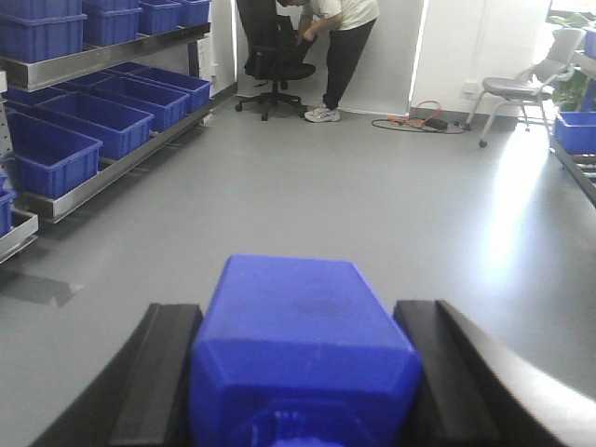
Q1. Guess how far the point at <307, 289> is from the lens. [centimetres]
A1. Somewhere near 10.4 centimetres.

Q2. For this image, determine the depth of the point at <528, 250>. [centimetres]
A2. 209.1 centimetres, roughly.

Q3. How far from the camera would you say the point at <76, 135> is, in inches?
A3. About 79.7 inches.

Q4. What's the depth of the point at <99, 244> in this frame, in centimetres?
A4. Depth: 197.6 centimetres.

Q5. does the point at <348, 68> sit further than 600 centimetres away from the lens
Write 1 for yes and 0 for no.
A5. 0

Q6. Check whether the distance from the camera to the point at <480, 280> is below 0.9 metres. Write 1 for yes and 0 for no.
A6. 0

